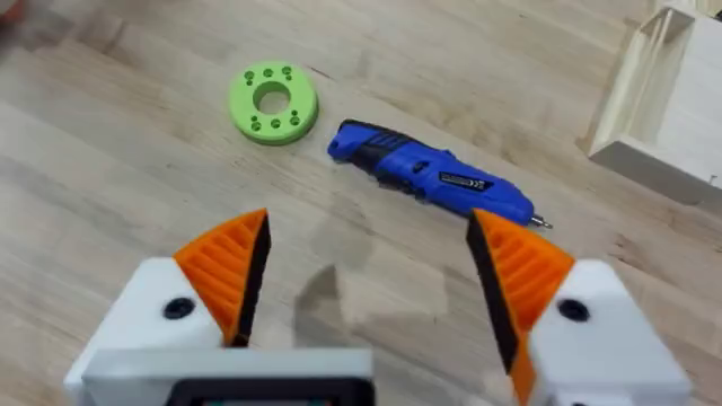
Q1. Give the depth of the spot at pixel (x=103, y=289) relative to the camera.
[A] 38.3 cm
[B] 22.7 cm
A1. A

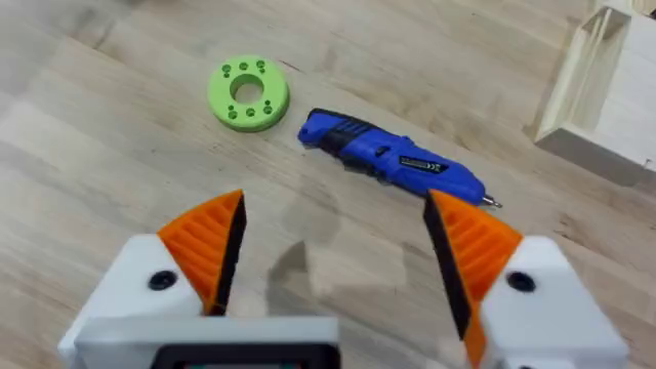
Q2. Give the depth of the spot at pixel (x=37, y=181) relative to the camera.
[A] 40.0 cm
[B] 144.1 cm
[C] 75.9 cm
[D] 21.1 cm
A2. A

